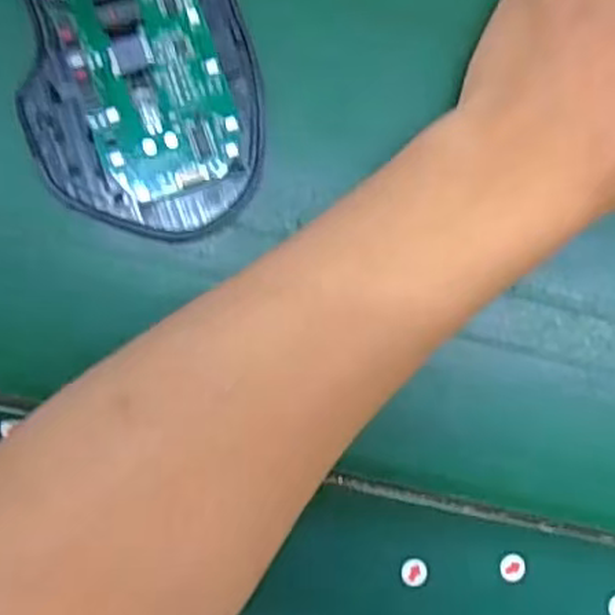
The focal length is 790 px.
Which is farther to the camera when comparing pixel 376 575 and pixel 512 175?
pixel 376 575

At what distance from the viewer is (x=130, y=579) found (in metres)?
0.19

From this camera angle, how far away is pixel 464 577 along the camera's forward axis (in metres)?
0.26

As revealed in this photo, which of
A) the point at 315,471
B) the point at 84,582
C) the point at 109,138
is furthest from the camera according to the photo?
the point at 109,138

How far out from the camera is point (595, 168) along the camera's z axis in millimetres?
220

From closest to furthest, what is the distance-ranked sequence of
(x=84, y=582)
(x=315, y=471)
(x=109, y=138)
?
(x=84, y=582), (x=315, y=471), (x=109, y=138)

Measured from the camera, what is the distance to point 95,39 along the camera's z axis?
241 mm

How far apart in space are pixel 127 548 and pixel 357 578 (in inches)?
3.72

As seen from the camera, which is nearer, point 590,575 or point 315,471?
point 315,471

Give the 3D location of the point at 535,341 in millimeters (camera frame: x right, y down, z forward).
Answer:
(76, 11, 263)

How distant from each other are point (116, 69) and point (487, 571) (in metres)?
0.20

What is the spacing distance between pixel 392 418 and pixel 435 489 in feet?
0.09

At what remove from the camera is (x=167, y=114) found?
0.25m

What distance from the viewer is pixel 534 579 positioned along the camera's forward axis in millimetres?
258

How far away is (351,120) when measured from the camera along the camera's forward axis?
0.27m

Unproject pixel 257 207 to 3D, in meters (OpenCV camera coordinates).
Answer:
(-0.016, -0.033, 0.256)

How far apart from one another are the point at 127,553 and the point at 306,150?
0.14 m

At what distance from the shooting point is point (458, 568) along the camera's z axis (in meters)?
0.26

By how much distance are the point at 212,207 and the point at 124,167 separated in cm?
3.0

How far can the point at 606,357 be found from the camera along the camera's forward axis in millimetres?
266

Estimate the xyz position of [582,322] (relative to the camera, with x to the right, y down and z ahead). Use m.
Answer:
(0.093, 0.005, 0.265)

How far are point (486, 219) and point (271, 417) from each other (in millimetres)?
78
